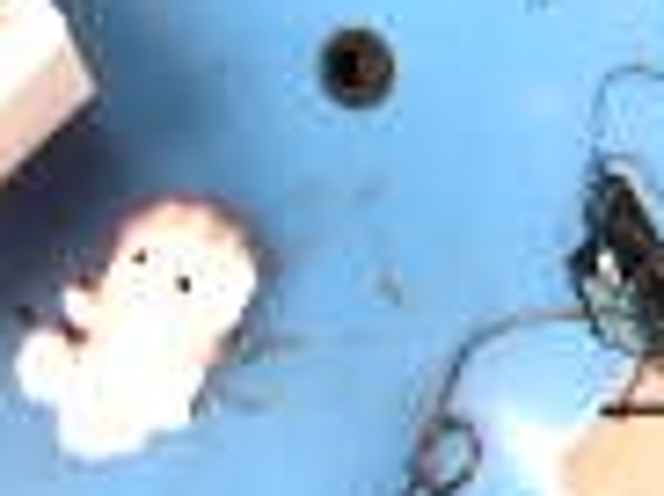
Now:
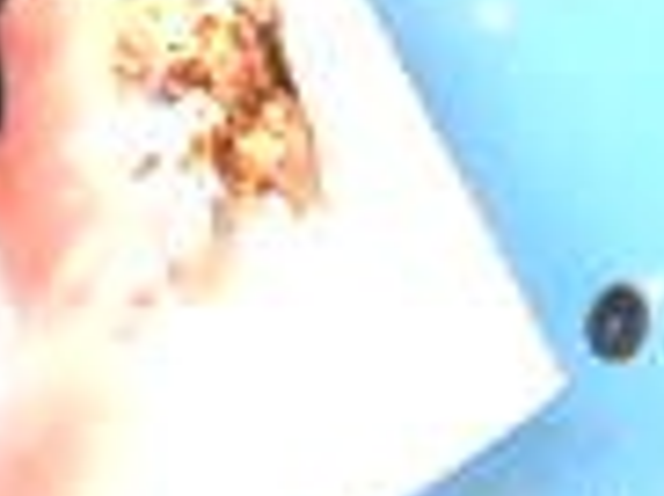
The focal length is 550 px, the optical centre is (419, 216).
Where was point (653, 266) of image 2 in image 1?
[386, 8]
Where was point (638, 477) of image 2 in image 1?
[432, 236]
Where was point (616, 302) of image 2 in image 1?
[348, 47]
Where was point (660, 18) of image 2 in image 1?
out of view
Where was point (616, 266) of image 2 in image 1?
[342, 12]
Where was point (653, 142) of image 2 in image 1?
out of view
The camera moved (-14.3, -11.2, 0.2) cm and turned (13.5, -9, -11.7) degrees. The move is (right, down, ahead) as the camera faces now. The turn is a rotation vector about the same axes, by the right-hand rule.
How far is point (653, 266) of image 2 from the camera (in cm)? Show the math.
Match in image 1: (386, 8)
Lens distortion: too large to triangulate
Depth by eye ~ 49.5 cm
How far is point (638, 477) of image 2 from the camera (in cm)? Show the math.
Match in image 1: (432, 236)
Lens distortion: too large to triangulate
Depth by eye ~ 49.8 cm
